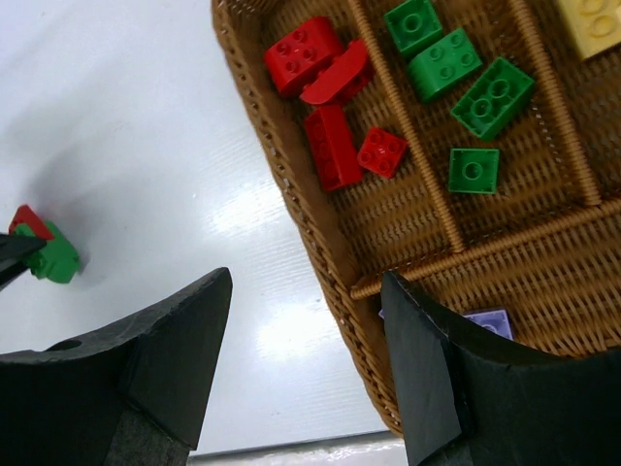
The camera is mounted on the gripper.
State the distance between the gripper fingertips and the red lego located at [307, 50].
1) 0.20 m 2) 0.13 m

1)

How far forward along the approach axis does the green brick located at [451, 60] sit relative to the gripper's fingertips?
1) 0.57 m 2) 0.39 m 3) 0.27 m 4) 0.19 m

4)

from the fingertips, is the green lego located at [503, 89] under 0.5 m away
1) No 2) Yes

2)

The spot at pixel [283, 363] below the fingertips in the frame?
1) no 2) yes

2)

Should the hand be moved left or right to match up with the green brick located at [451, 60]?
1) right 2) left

1)

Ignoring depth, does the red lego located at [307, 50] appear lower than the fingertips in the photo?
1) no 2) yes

1)

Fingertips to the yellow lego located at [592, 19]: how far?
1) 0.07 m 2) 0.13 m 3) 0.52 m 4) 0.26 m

4)

